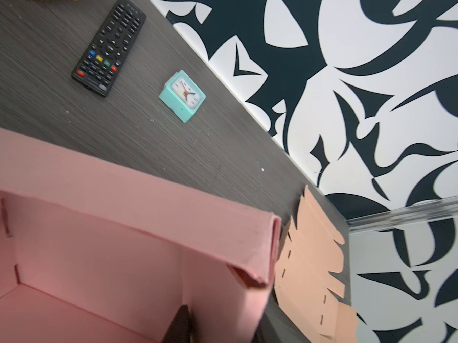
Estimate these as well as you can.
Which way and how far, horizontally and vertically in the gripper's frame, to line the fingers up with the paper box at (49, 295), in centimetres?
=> 10.9 to the left / 3.8 down
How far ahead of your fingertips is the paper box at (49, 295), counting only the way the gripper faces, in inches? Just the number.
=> 1.6
